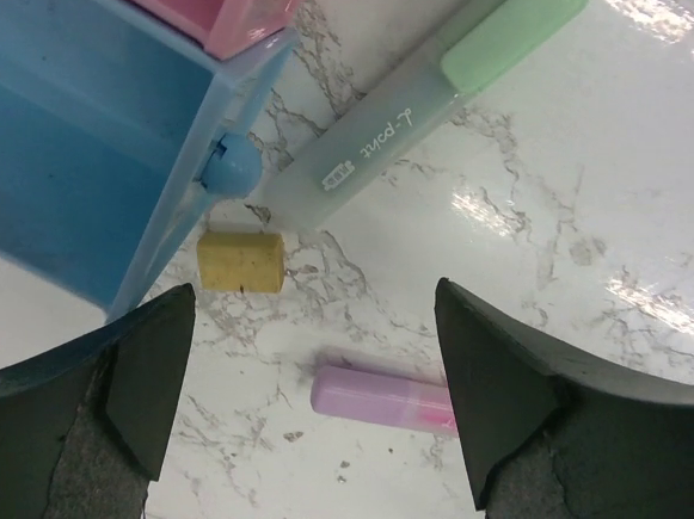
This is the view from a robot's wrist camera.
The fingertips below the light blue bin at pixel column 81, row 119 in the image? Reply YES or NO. YES
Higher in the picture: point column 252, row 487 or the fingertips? the fingertips
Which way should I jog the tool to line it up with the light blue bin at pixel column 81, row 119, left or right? left
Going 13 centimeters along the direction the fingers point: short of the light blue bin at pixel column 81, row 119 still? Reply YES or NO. NO
